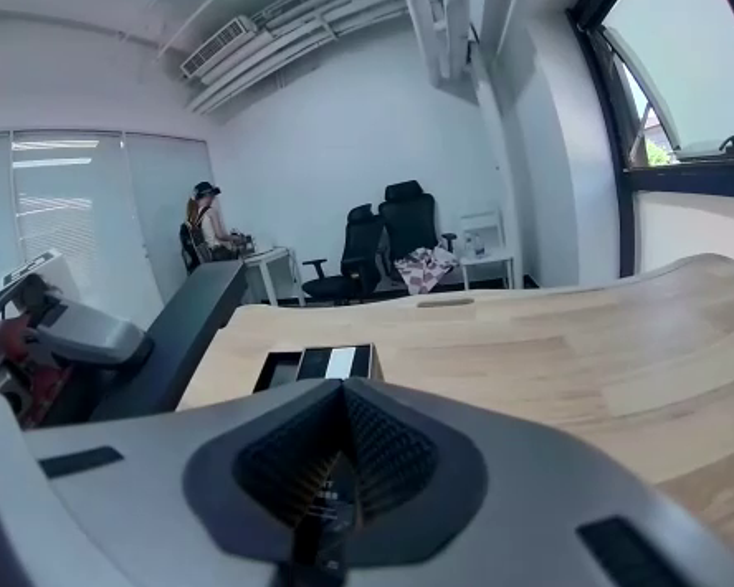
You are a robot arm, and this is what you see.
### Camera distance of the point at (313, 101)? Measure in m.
2.148 meters

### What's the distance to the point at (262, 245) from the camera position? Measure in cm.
291.4 centimeters

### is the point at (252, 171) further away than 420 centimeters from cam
no

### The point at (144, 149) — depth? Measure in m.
1.744 meters

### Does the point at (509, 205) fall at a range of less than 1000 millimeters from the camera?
no

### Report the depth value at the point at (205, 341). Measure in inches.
5.3 inches

